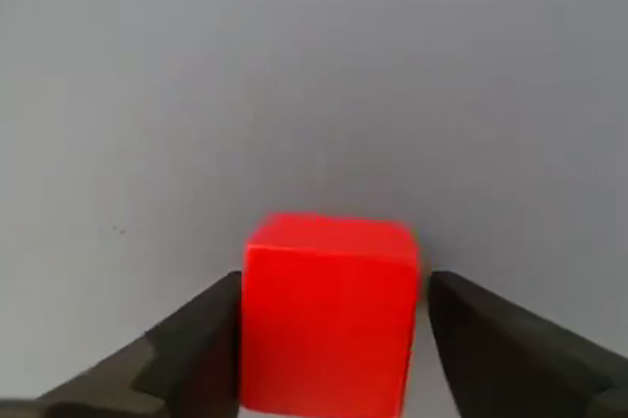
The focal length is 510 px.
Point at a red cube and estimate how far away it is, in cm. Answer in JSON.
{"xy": [331, 272], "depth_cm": 8.2}
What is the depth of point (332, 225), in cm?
10.2
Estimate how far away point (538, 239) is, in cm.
10.8
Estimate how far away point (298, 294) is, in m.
0.08
